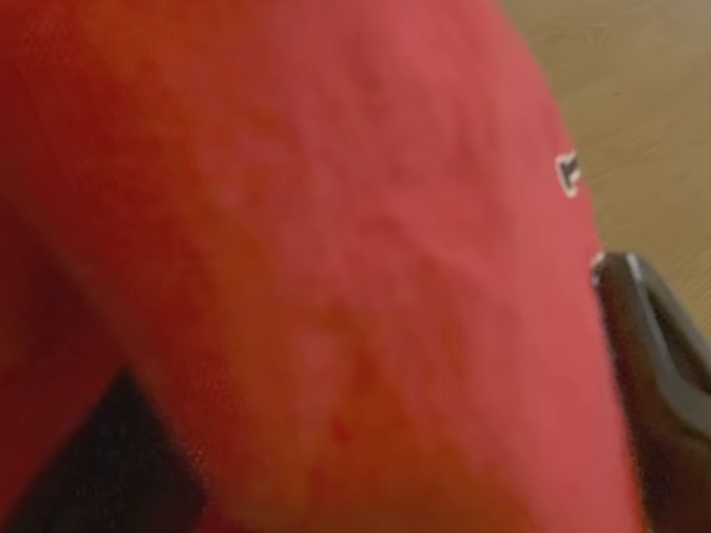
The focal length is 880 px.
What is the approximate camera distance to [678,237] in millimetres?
894

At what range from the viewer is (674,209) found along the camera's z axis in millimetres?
927

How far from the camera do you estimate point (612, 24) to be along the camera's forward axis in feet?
3.886

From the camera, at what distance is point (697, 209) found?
0.931 m
